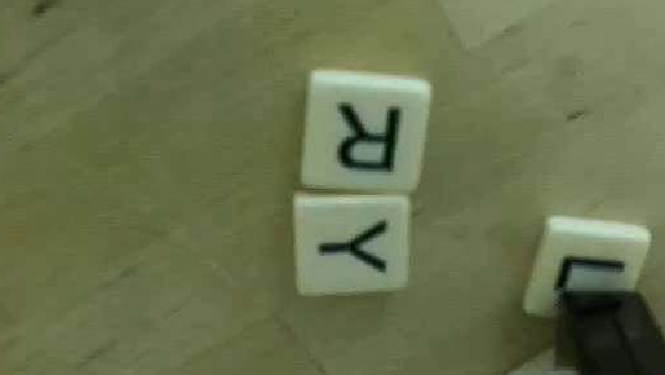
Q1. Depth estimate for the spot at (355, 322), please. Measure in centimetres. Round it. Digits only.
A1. 17

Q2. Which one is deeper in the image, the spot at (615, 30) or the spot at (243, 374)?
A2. spot at (243, 374)

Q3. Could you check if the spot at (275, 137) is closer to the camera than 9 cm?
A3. no

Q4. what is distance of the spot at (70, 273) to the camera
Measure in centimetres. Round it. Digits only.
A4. 16

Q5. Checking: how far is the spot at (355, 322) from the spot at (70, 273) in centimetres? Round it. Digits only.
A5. 5

